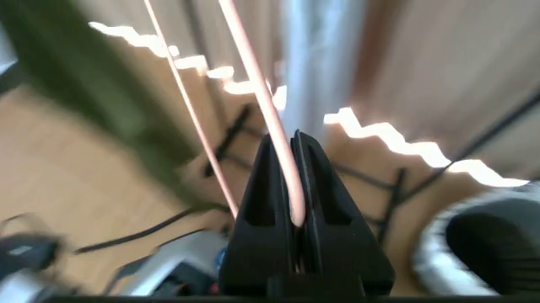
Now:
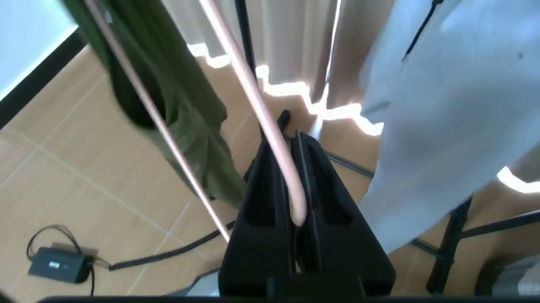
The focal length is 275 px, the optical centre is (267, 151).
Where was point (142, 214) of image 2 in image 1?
[111, 200]
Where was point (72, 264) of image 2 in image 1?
[40, 248]
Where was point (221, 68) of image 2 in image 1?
[189, 66]
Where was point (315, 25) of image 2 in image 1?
[267, 24]
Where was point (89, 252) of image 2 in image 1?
[56, 238]
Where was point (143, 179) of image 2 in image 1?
[113, 168]
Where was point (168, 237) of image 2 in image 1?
[135, 220]
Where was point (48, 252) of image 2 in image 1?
[16, 237]
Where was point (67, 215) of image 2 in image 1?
[37, 204]
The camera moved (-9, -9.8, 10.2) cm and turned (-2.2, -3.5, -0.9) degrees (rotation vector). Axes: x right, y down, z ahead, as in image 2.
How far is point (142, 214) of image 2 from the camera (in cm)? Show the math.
Same point in image 1: (111, 200)
Lens distortion: small
Corrected for the turn = (111, 200) rotated by (2.2, 3.5, 0.9) degrees = (133, 186)
Parallax in y = 186 - 214 = -28 px
Pixels from centre = 186 - 151 = 35 px
Depth = (focal length × move down - pixels from centre × move ahead) / parallax = (275 × (-9.8) - 35 × 10.2) / (-28) = (-2695 - 357) / (-28) = -3052 / (-28) = 109.0 cm
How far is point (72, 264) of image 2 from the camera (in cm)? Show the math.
Same point in image 1: (40, 248)
Lens distortion: small
Corrected for the turn = (40, 248) rotated by (2.2, 3.5, 0.9) degrees = (68, 229)
Parallax in y = 229 - 264 = -35 px
Pixels from centre = 229 - 151 = 78 px
Depth = (focal length × move down - pixels from centre × move ahead) / parallax = (275 × (-9.8) - 78 × 10.2) / (-35) = (-2695 - 795.6) / (-35) = -3490.6 / (-35) = 99.7 cm
